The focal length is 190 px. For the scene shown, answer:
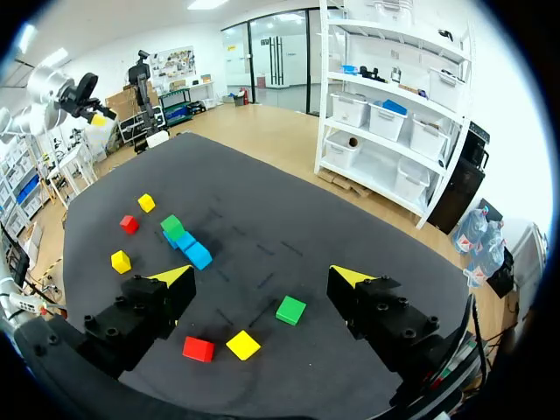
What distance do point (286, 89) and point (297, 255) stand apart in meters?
3.64

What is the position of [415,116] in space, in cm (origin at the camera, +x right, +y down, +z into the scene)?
(113.2, -67.2, 96.7)

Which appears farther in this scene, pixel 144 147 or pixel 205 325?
pixel 144 147

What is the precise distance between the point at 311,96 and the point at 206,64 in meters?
2.35

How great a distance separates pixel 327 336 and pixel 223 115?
3681 millimetres

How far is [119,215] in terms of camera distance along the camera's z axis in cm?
38.7

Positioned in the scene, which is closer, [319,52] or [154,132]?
[154,132]

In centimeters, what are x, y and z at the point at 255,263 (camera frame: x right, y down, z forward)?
(-2.2, 10.0, 29.7)

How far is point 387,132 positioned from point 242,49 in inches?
142.61

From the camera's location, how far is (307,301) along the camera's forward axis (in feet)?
0.80

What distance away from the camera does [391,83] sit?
868mm

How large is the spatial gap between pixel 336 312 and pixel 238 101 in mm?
4200

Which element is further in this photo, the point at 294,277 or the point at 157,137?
the point at 157,137

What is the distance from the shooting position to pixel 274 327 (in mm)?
217

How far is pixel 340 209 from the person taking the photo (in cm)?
37.9

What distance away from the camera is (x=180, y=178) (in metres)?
0.49

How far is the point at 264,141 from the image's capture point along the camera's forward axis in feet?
7.47

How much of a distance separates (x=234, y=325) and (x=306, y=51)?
3.57m

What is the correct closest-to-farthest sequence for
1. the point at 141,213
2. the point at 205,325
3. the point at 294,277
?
1. the point at 205,325
2. the point at 294,277
3. the point at 141,213

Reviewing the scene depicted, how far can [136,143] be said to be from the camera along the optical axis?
2.40 metres

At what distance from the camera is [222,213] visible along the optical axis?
38.6cm

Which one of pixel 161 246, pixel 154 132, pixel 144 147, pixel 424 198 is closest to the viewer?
pixel 161 246

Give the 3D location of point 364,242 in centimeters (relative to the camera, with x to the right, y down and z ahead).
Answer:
(18.3, 7.4, 31.3)
